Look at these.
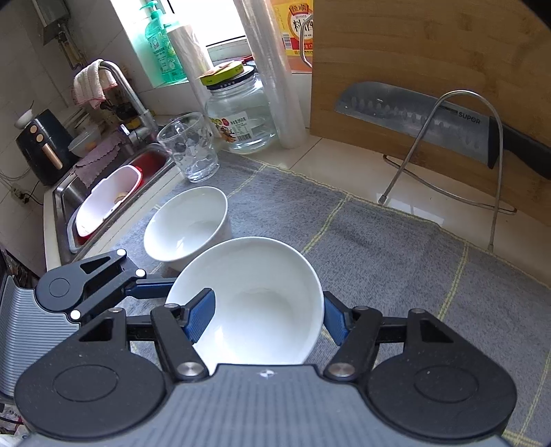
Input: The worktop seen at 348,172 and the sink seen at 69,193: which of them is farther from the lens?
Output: the sink
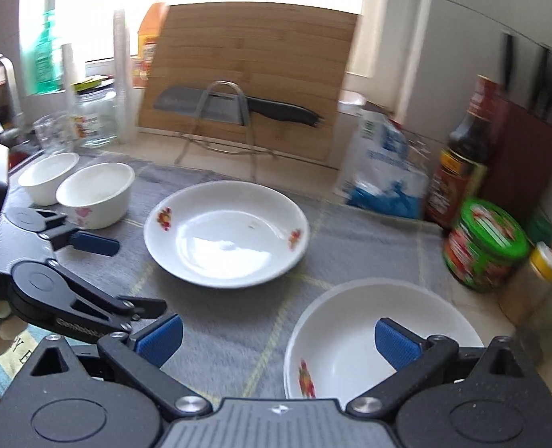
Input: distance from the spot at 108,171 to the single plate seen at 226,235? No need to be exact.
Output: approximately 21 cm
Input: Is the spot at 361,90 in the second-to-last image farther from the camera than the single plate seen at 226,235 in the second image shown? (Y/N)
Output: N
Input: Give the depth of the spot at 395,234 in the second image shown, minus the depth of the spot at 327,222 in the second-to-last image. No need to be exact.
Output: 11 cm
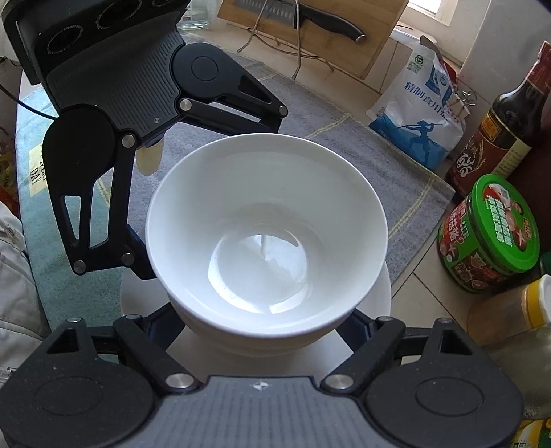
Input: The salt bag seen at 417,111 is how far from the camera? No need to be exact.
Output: approximately 29 cm
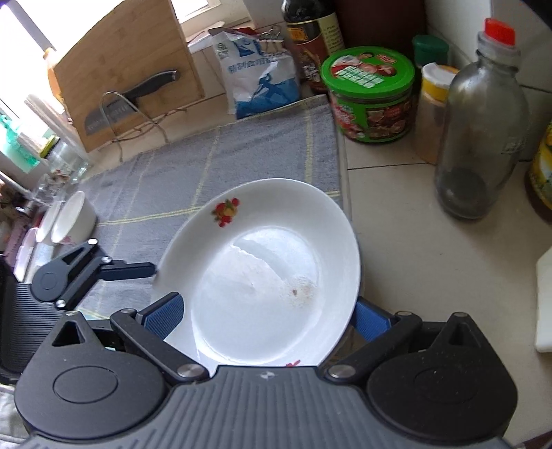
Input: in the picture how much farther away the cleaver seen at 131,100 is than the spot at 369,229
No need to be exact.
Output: approximately 15 cm
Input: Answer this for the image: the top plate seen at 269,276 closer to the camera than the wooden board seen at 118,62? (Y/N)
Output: Y
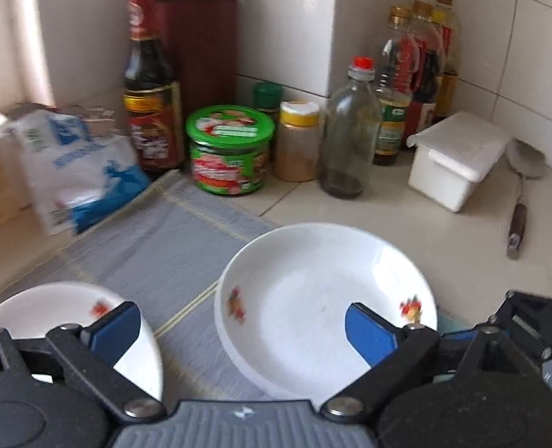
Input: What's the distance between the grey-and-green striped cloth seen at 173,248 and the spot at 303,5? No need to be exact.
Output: approximately 34 cm
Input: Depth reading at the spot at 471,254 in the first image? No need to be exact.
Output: approximately 20 cm
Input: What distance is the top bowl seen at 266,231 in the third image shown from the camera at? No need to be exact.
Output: approximately 15 cm
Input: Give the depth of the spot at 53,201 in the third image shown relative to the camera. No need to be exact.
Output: approximately 10 cm
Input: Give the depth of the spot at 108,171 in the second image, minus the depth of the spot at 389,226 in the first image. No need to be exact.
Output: 13 cm
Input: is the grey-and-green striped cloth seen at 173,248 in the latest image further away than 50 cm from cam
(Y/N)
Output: N
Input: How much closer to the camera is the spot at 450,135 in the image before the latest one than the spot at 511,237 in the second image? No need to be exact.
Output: 14 cm
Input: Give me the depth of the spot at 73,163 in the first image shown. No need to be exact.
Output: approximately 83 cm
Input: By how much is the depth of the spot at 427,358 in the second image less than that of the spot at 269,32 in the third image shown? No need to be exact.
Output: 32 cm
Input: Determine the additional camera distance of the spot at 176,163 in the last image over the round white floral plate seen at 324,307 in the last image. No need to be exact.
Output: approximately 14 cm
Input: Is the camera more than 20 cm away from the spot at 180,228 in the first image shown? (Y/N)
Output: Y
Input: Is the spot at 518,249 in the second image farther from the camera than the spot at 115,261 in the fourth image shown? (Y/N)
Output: Y
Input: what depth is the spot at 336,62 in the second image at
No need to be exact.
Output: approximately 40 cm
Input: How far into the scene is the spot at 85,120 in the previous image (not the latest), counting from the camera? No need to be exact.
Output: approximately 42 cm
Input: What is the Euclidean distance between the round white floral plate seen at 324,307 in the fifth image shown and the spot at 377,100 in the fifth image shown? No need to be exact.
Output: approximately 24 cm
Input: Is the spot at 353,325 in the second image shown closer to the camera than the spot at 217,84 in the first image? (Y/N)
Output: Y
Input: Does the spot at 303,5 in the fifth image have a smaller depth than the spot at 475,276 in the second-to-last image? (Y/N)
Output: N
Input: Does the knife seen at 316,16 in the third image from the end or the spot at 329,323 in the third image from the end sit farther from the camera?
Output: the knife seen at 316,16 in the third image from the end
